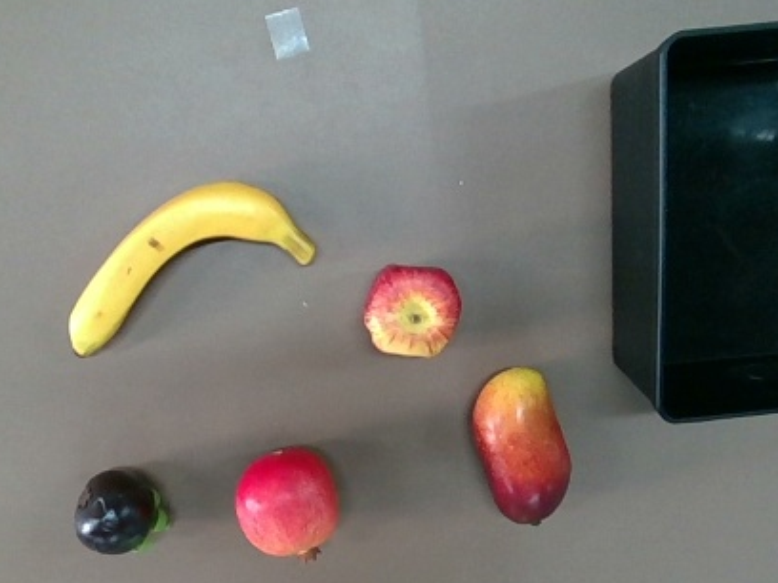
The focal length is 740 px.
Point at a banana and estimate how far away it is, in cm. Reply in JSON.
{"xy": [214, 210], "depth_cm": 50.5}
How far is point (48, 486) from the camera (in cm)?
58.8
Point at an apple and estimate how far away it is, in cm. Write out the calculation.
Location: (412, 309)
Endpoints: (365, 307), (458, 314)
Span in pixels = sqrt((458 - 365)**2 + (314 - 307)**2) = 93 px
Real span ~ 6.3 cm
Depth = focal length * real span / span in pixels = 740 * 6.3 / 93 = 50.1 cm
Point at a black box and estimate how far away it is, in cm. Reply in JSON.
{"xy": [773, 181], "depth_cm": 54.0}
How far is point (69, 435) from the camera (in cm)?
57.8
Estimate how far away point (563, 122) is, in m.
0.527
